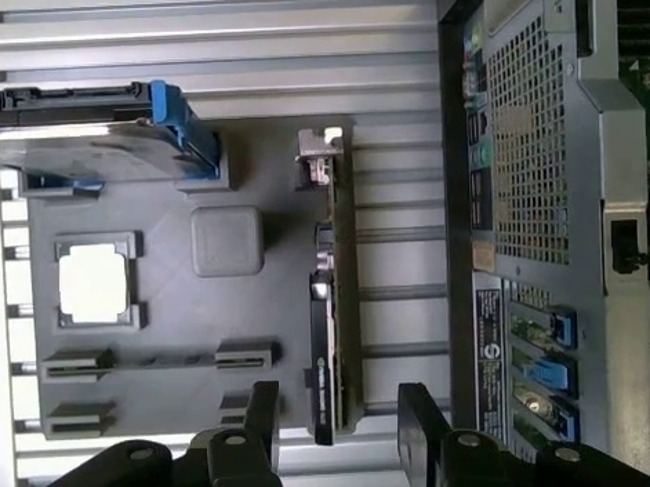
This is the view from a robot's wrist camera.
Estimate the distance from the camera to the surface at (476, 11).
31.9 cm.

I'd like to know the distance between the gpu seen at (336, 294) and the surface at (119, 44).
22.6 cm.

If I'm looking through this camera, how far away is the gpu seen at (336, 294)?
28.8 cm.

which of the surface at (151, 228) and the surface at (543, 95) does the camera see from farther away
The surface at (151, 228).

